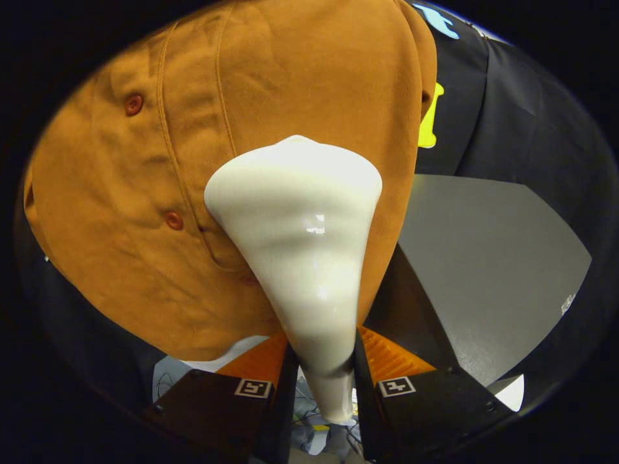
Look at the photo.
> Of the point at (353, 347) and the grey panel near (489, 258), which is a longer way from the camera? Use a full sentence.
Between the point at (353, 347) and the grey panel near (489, 258), the one lying at greater depth is the grey panel near (489, 258).
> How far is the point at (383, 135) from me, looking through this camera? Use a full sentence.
The distance from the camera to the point at (383, 135) is 11.7 centimeters.
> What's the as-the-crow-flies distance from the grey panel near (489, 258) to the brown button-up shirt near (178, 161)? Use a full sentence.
The grey panel near (489, 258) and the brown button-up shirt near (178, 161) sit about 28.8 centimeters from each other.
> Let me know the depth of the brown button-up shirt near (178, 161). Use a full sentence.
From the lens, the brown button-up shirt near (178, 161) is about 10.1 centimeters away.
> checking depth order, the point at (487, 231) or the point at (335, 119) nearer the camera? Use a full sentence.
Measured from the camera, the closer of the point at (487, 231) and the point at (335, 119) is the point at (335, 119).
